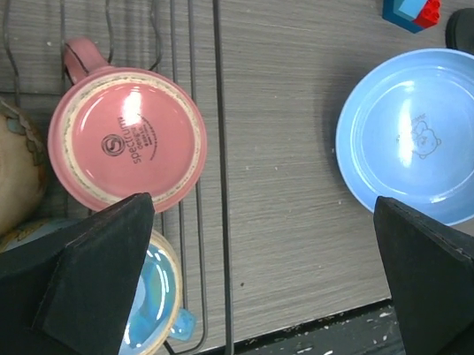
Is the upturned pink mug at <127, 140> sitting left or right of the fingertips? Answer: To grasp the upturned pink mug at <127, 140>, the jaws have to slide left.
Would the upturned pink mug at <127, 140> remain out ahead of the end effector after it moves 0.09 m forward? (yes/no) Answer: no
